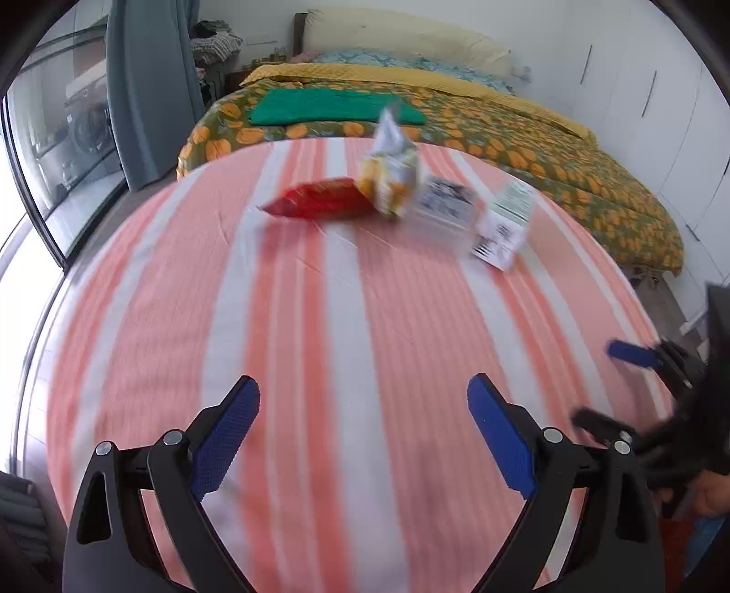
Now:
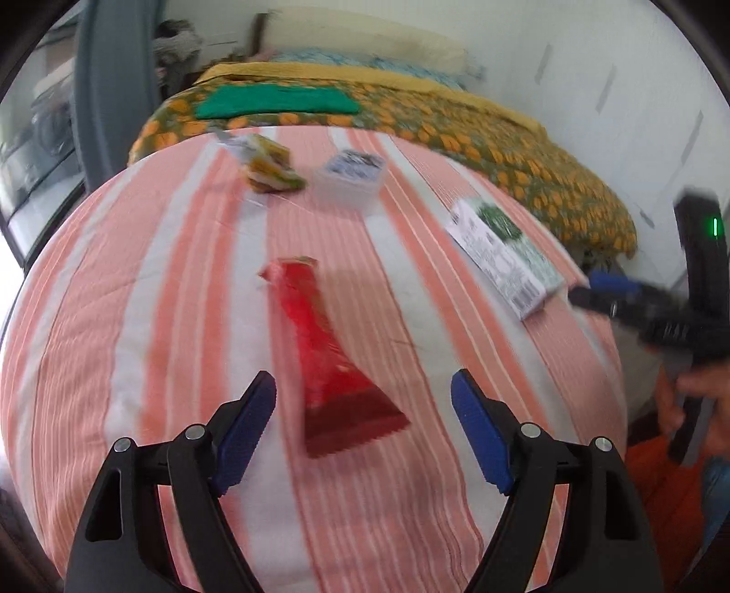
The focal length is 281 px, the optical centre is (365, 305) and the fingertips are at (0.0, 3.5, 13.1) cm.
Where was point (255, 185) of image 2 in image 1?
[339, 217]
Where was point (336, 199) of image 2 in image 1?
[427, 238]
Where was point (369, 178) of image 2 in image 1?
[462, 217]
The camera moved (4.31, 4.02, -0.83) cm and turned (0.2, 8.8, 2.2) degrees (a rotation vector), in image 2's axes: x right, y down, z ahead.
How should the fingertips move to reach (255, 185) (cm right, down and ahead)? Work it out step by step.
In image 1: (339, 217)
Lens distortion: too large to triangulate
Depth ≈ 23.2 cm
Right of the camera ≈ -10.3 cm
Down from the camera ≈ -11.3 cm
From the fingertips = (right, down, depth) - fingertips = (-10.3, -11.3, 23.2) - (0.0, 3.5, 13.1) = (-10.3, -14.8, 10.1) cm
Would the fingertips close on that exact spot? no
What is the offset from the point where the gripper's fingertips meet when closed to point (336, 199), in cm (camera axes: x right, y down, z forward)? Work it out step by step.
In image 1: (427, 238)
Lens distortion: too large to triangulate
Depth ≈ 24.3 cm
Right of the camera ≈ -2.6 cm
Down from the camera ≈ -9.7 cm
From the fingertips = (right, down, depth) - fingertips = (-2.6, -9.7, 24.3) - (0.0, 3.5, 13.1) = (-2.6, -13.2, 11.2) cm
Would the fingertips close on that exact spot? no
